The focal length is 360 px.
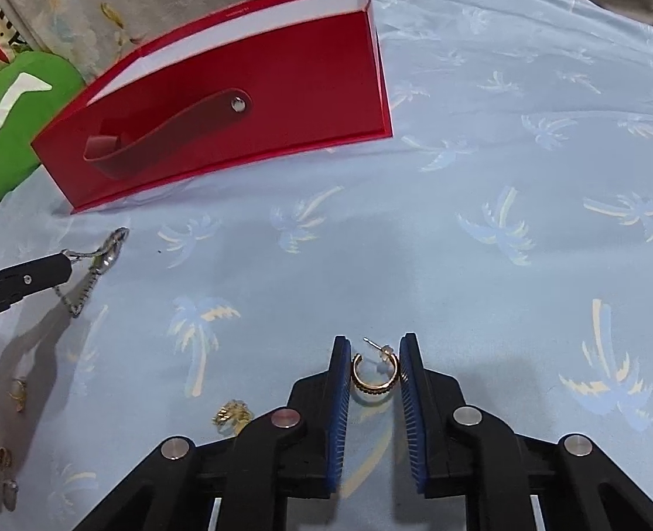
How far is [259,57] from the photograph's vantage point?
0.654 feet

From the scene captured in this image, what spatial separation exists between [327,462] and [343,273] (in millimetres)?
110

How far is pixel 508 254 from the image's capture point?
15.1cm

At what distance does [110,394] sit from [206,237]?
0.109 m

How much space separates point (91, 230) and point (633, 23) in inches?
27.07

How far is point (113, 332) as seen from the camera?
185 millimetres

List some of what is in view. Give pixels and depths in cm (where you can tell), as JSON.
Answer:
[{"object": "open red box", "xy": [313, 88], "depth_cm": 21.6}, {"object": "watch", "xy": [97, 269], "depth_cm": 22.5}, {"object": "sheet", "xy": [412, 256], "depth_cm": 16.5}, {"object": "gold hoop earring", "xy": [375, 382]}]

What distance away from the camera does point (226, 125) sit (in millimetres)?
239

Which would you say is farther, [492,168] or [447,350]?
[492,168]

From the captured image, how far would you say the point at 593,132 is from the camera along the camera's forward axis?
19.4 cm

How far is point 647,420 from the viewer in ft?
0.279

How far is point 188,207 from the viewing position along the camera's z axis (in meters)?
0.243

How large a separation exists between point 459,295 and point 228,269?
0.389 feet

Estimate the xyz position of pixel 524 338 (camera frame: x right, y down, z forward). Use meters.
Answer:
(0.076, 0.029, 0.124)

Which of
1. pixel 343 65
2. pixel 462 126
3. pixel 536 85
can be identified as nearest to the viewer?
pixel 343 65

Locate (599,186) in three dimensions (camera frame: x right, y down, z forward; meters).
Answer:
(0.156, -0.046, 0.162)

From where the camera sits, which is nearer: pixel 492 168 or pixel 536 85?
pixel 492 168

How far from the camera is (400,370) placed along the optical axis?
12.7cm
